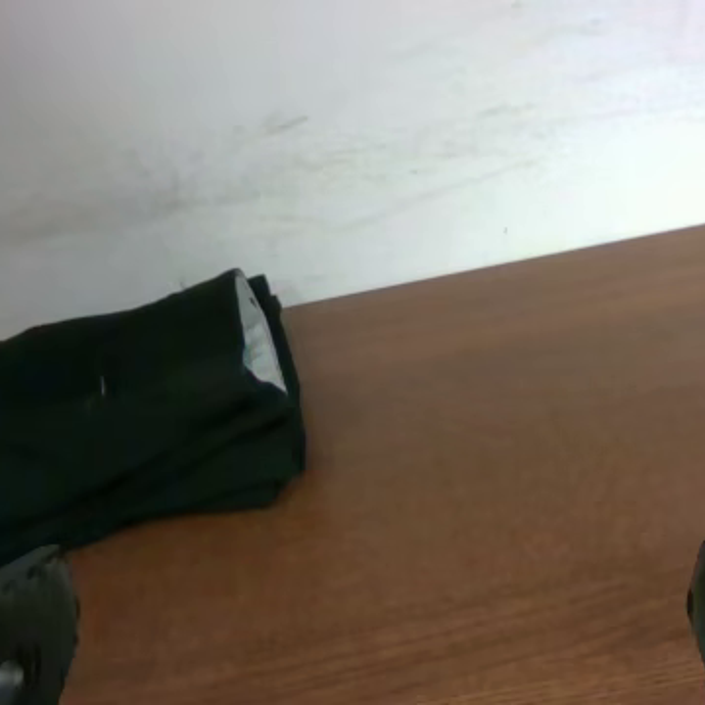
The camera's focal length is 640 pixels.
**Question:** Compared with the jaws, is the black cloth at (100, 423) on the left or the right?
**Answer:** Left

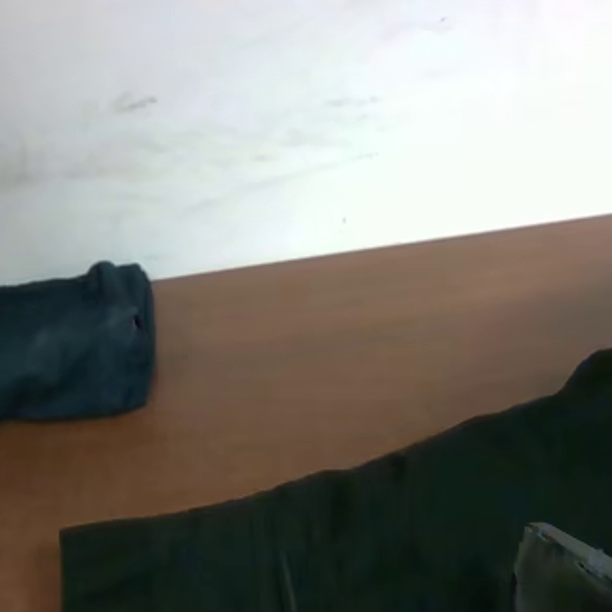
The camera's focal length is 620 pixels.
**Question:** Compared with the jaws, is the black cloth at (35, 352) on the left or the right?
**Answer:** Left

